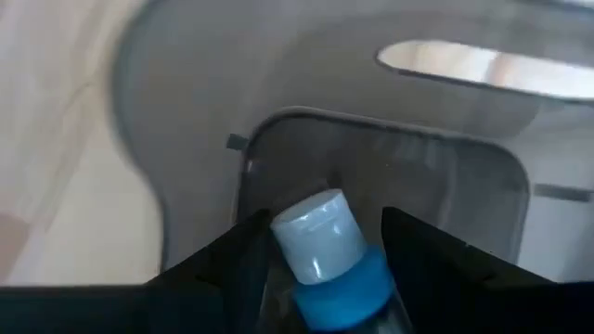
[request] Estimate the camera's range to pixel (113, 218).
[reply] roughly 11.9 centimetres
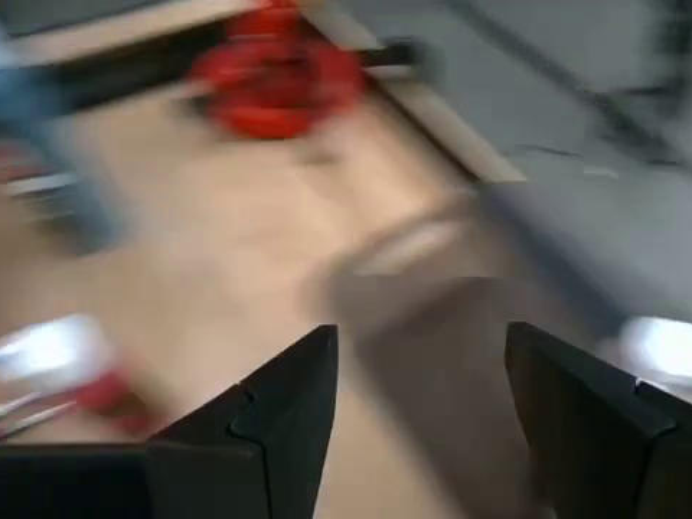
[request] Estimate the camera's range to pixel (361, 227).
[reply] roughly 36.2 centimetres
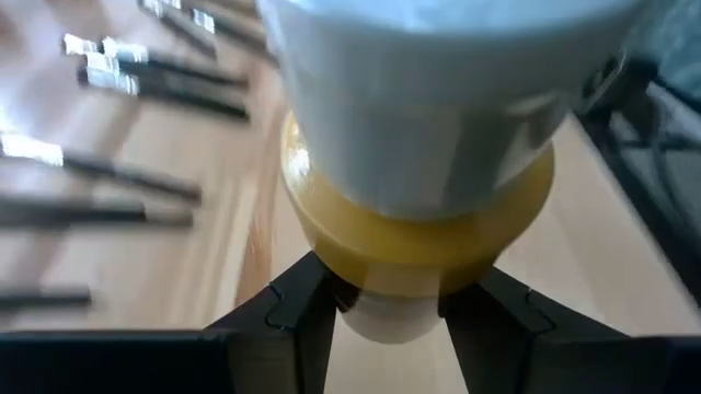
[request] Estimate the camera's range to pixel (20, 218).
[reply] roughly 18.2 centimetres
